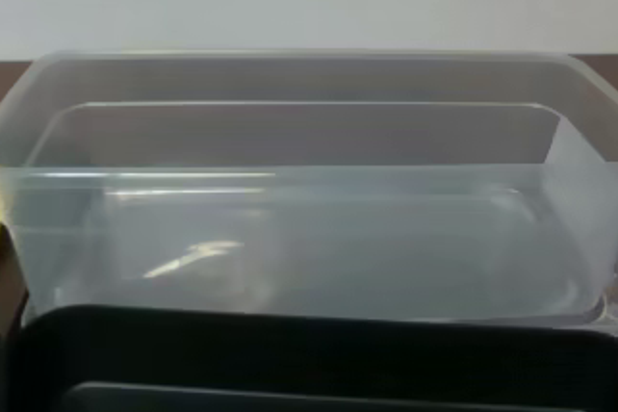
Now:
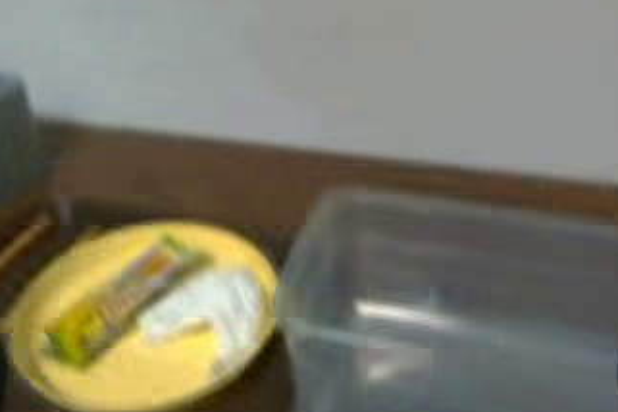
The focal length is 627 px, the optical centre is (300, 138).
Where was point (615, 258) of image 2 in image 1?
[358, 81]
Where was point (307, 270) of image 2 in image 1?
[22, 132]
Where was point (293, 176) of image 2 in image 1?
hidden
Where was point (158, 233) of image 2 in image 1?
out of view
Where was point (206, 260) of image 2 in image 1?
out of view
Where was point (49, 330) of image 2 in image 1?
out of view
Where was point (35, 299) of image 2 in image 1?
out of view
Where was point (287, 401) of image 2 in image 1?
[22, 294]
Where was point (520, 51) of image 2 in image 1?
out of view
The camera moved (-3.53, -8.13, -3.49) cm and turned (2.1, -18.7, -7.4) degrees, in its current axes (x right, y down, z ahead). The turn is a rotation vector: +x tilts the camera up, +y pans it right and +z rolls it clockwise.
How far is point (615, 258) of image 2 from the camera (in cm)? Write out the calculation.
Match in image 1: (358, 81)
Lens distortion: small
With the camera's turn undone = (358, 81) rotated by (-2.1, 18.7, 7.4) degrees = (584, 123)
Disparity in y = 123 − 258 = -135 px
Pixels from centre = 123 − 138 = -15 px
Depth = (focal length × move down − pixels from centre × move ahead) ÷ disparity = (627 × (-8.13) − (-15) × (-3.49)) ÷ (-135) = (-5097.51 − 52.35) ÷ (-135) = -5149.86 ÷ (-135) = 38.1 cm
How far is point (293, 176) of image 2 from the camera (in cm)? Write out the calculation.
Match in image 1: hidden, so can't triangulate
Depth ≈ 63.5 cm
